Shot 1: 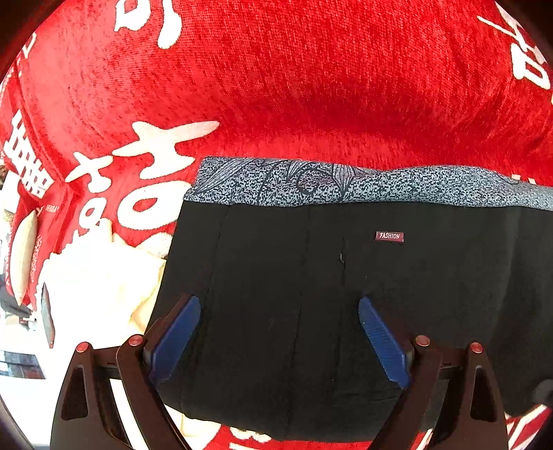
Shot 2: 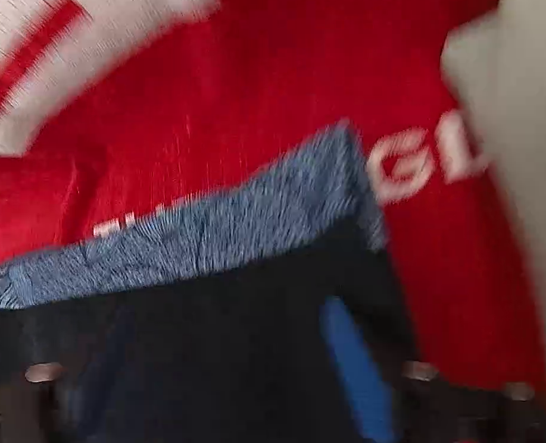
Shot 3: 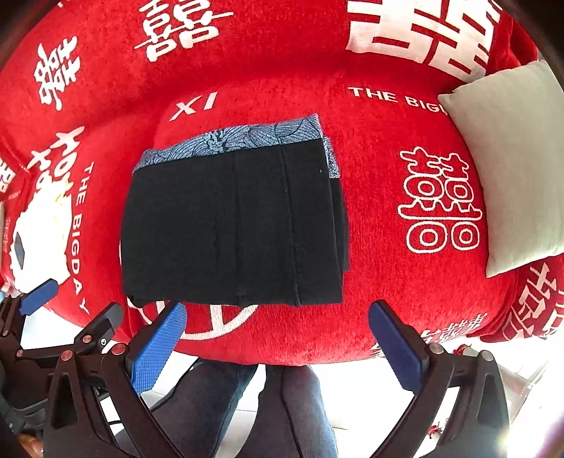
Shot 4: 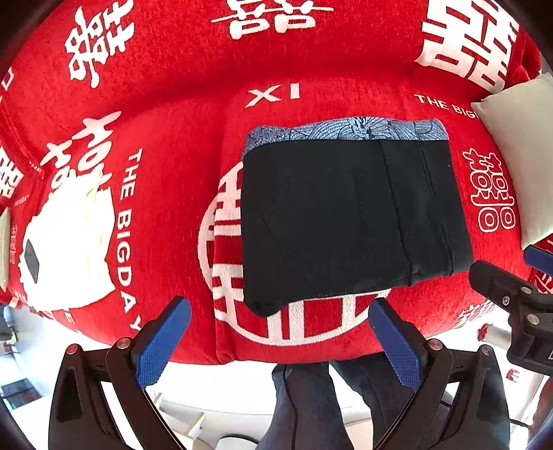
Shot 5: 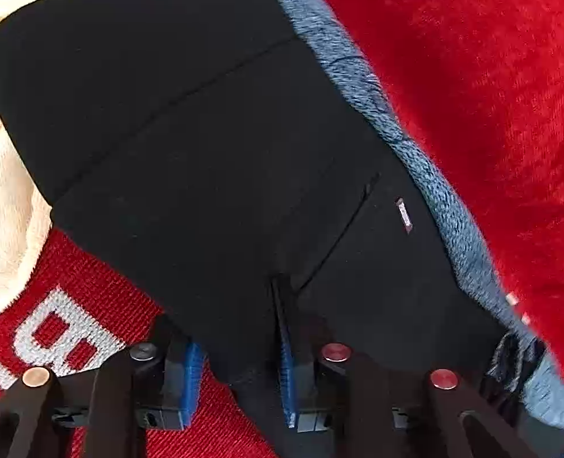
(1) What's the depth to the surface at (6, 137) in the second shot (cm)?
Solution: 16.7
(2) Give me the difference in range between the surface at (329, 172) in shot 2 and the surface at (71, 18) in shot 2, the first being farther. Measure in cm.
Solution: 5.3
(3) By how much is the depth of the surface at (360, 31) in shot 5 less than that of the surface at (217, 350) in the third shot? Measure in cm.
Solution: 3.6
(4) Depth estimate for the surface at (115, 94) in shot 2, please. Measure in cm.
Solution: 16.9
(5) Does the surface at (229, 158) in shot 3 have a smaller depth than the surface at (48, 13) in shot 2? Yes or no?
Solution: no
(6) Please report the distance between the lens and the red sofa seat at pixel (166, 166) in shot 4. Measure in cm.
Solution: 29.1
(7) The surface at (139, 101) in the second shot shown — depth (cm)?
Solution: 18.1
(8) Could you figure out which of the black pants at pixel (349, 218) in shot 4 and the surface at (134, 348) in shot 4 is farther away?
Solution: black pants at pixel (349, 218) in shot 4
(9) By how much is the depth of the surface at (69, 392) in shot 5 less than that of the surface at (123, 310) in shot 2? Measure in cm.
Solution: 9.4
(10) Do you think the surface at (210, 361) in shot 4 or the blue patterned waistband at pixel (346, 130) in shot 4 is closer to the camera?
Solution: blue patterned waistband at pixel (346, 130) in shot 4
